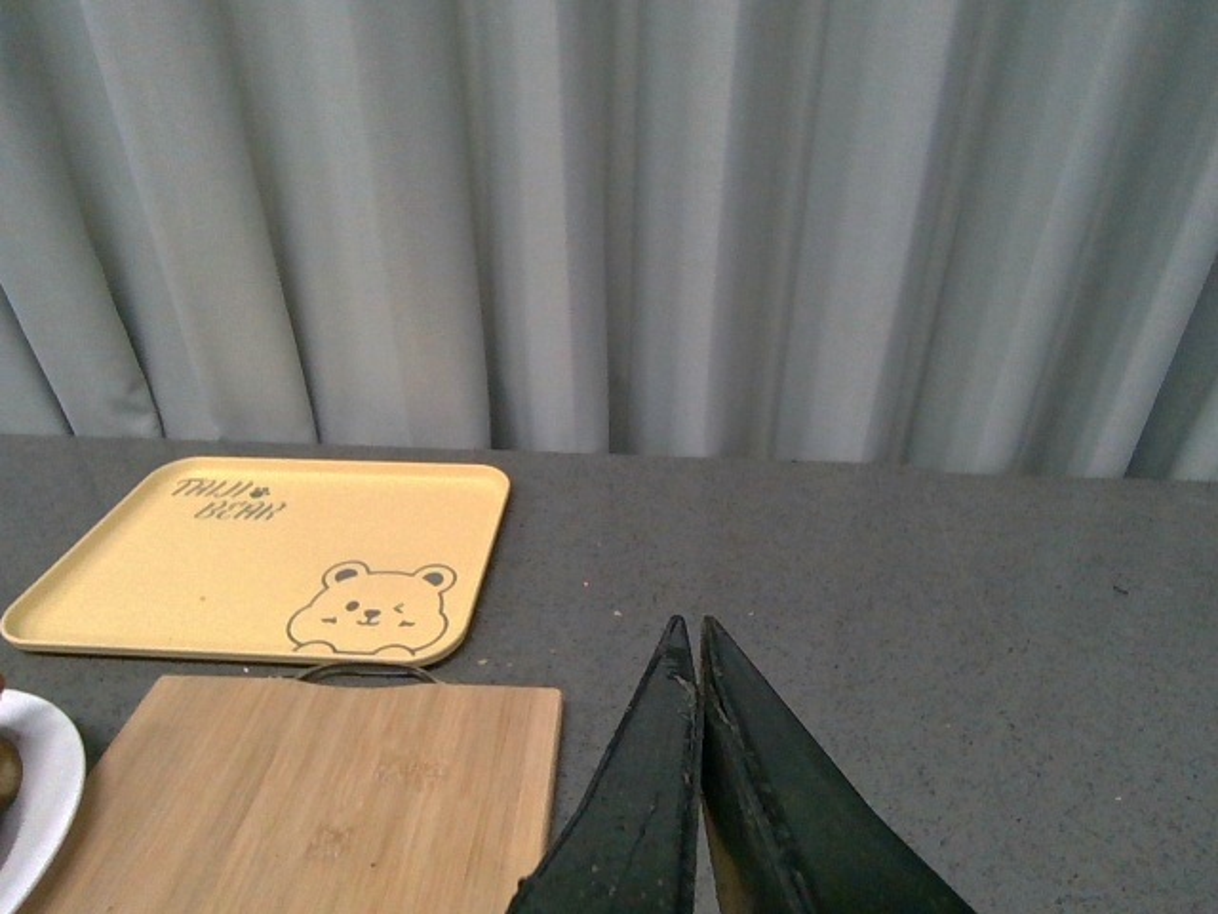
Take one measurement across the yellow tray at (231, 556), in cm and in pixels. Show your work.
Physical size ≈ 31.4 cm
Edges: (67, 553), (484, 567)
Size in pixels = √((484 - 67)² + (567 - 553)²) = 417 px
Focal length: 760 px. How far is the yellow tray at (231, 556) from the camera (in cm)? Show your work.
Distance from the camera = focal length · physical size / size in pixels = 760 · 31.4 / 417 = 57.2 cm
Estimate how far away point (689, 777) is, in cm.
7.1
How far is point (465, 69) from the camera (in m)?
0.561
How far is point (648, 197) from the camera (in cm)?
61.3
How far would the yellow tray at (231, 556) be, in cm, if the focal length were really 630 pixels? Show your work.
Distance from the camera = focal length · physical size / size in pixels = 630 · 31.4 / 417 = 47.4 cm
